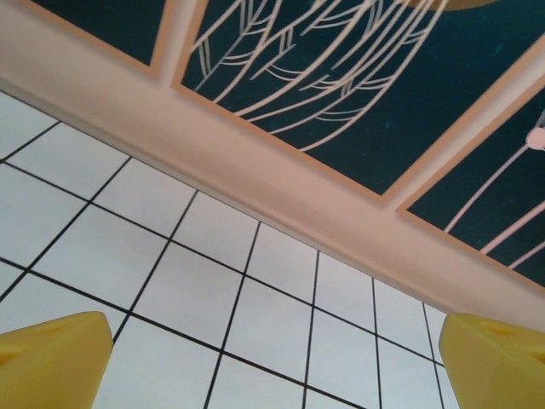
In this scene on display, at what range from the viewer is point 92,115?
0.474m

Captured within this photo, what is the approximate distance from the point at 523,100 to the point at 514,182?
11.0 centimetres

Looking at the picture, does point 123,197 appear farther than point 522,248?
No

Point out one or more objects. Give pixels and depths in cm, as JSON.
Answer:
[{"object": "wall", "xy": [341, 93], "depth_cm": 39.3}]

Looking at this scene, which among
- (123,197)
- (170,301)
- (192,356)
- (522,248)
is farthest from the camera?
(522,248)

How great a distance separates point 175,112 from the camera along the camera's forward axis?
44.9 cm

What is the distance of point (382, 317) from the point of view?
1.577 feet

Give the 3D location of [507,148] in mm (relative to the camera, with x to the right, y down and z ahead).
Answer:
(283, -69, 398)

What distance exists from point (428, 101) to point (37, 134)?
1.541 feet

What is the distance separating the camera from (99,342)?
8.7cm

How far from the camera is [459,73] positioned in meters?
0.357

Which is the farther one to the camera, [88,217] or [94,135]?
[94,135]

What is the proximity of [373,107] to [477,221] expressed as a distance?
231 mm

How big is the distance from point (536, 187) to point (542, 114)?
0.101 meters

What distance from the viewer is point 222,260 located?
418 mm

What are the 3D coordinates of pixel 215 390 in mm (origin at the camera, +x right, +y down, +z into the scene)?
(-53, 174, 316)

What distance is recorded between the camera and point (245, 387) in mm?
331

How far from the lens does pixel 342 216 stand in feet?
1.668
